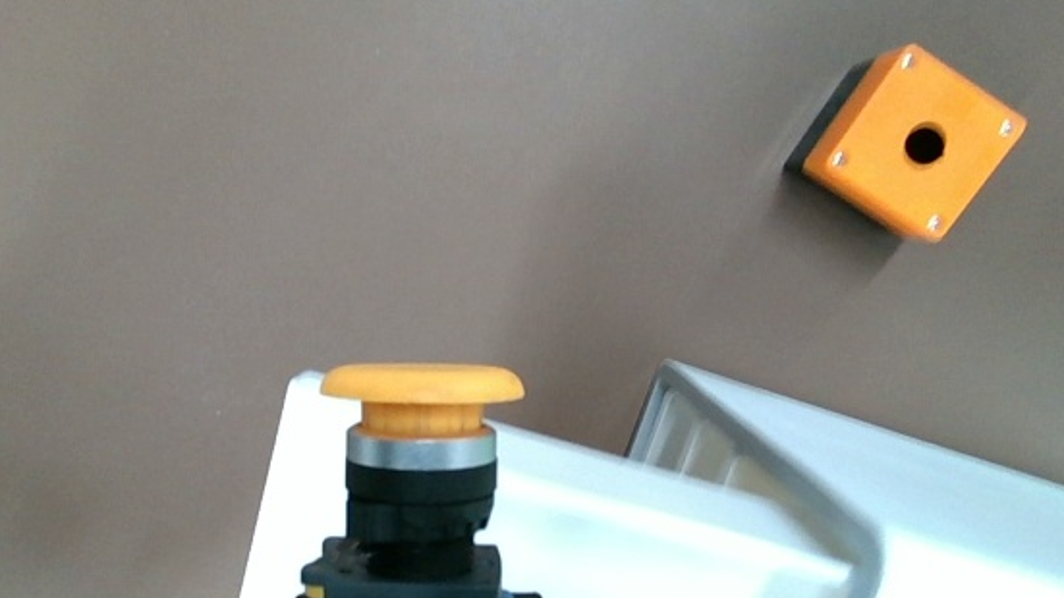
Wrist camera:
The orange box @ (906, 143) measures 3.8 in across.
Relative to the camera, the orange box @ (906, 143) sits at a depth of 15.6 in.
